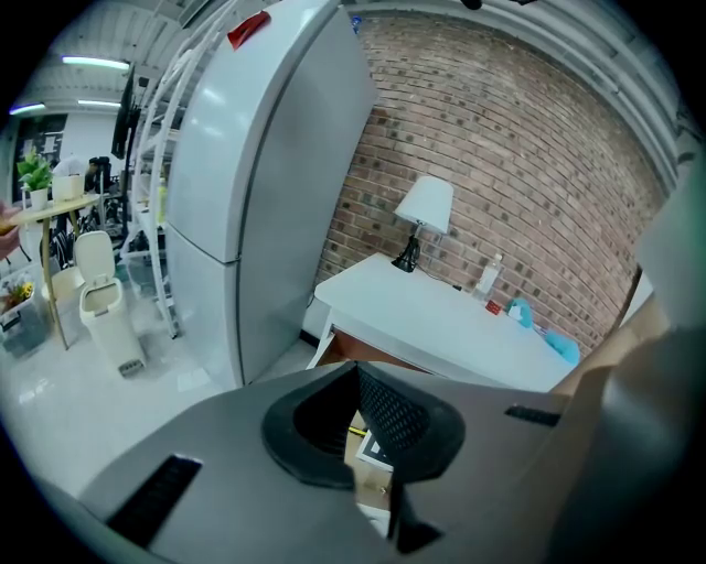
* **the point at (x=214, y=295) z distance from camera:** 39 cm
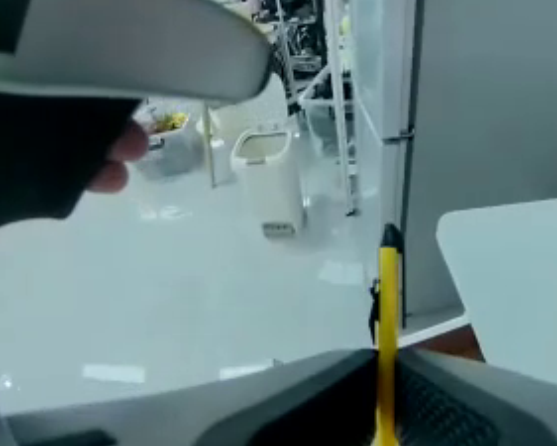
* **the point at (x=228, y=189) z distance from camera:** 168 cm
